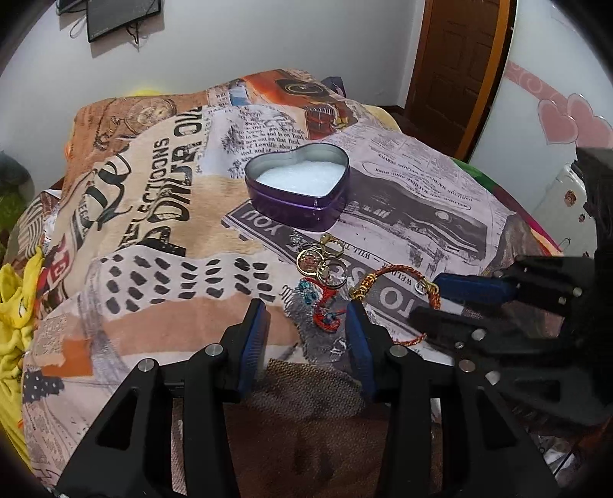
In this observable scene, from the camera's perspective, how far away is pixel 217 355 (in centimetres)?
7.2

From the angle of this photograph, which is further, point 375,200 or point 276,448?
point 375,200

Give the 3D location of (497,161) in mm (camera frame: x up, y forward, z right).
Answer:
(422, 813, 933)

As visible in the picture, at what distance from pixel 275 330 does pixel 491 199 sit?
0.30 m

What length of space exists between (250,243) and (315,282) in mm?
64

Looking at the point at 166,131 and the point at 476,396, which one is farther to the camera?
the point at 166,131

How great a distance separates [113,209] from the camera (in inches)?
7.18

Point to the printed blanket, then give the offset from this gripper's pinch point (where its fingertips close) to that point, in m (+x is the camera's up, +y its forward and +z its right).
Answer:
(161,215), offset (0.061, 0.035, -0.119)

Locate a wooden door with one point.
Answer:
(456, 65)

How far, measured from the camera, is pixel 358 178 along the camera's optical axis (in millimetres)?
241

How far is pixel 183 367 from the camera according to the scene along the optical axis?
0.222 ft

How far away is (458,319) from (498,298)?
0.133ft

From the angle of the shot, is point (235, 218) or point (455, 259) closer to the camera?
point (455, 259)

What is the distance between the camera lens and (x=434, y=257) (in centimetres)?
16.4

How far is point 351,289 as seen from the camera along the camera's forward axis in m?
0.15

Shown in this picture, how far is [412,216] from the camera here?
0.646ft

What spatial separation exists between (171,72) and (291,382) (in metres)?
1.42

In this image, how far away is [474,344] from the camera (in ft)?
0.27

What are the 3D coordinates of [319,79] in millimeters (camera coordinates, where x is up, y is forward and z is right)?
(1163, 1328, 83)

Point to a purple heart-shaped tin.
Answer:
(299, 188)
